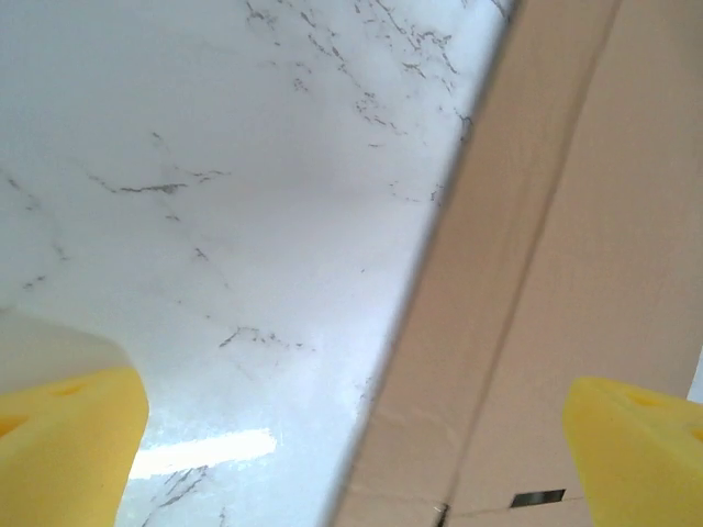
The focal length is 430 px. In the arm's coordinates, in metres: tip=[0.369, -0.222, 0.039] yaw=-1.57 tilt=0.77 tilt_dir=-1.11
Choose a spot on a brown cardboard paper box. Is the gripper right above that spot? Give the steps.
Brown cardboard paper box: at (562, 271)
Going straight down, the gripper lands at: (284, 354)
Offset right in the picture ≈ 0.159 m
Offset up in the picture ≈ 0.001 m
Picture right, in the arm's axes = (cos(yaw), sin(yaw)) = (cos(-1.57), sin(-1.57)) = (0.001, -1.000)
Picture up, in the arm's axes = (-sin(yaw), cos(yaw)) = (1.000, 0.001)
Move = offset right * picture right + offset up * picture up = 0.159 * (0.001, -1.000) + 0.001 * (1.000, 0.001) = (0.001, -0.159) m
New position = tip + move = (0.369, -0.222) + (0.001, -0.159) = (0.370, -0.381) m
Distance to move = sqrt(0.001^2 + (-0.159)^2) = 0.159 m
Lined up (within 0.02 m)? 0.159 >= 0.02, so no
